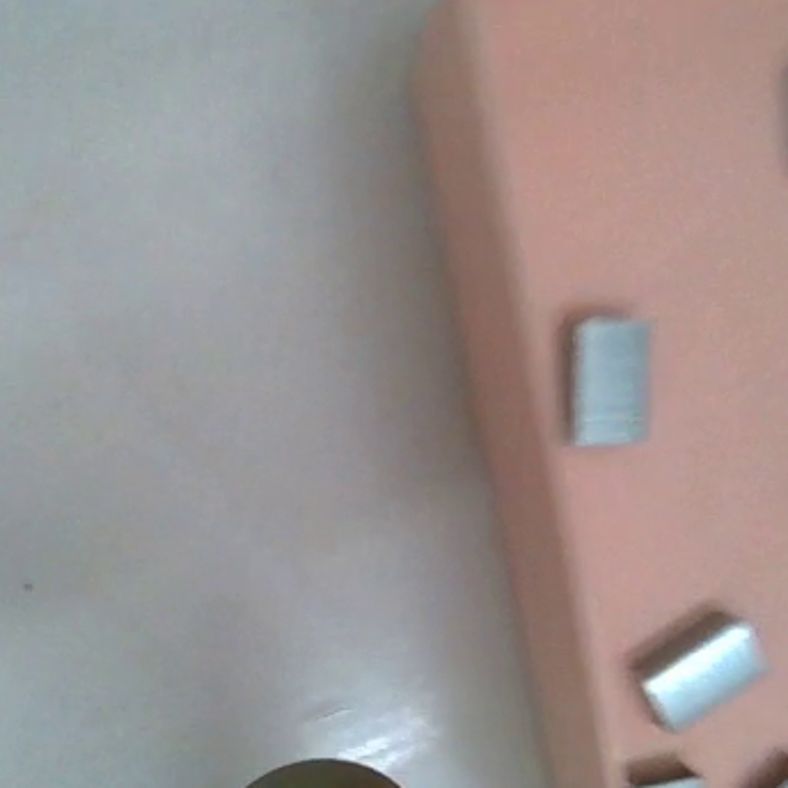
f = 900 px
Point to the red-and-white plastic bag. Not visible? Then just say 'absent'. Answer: absent
Distance of the salmon-pink tray at pixel column 704, row 225 from the lens (inches)? Answer in a sentence. Not visible? Then just say 'absent'. Answer: The z-distance from the camera to the salmon-pink tray at pixel column 704, row 225 is 5.9 inches.
